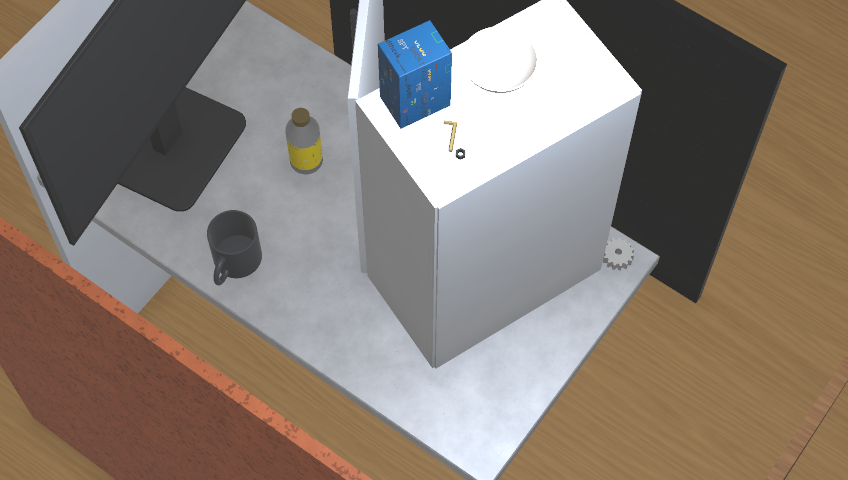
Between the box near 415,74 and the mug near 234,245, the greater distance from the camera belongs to the mug.
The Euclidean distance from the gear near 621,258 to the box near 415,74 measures 73 cm.
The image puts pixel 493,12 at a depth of 299 cm.
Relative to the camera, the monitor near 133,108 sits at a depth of 247 cm.
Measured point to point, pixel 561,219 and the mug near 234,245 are 61 cm apart.
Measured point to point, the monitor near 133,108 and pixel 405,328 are 56 cm apart.
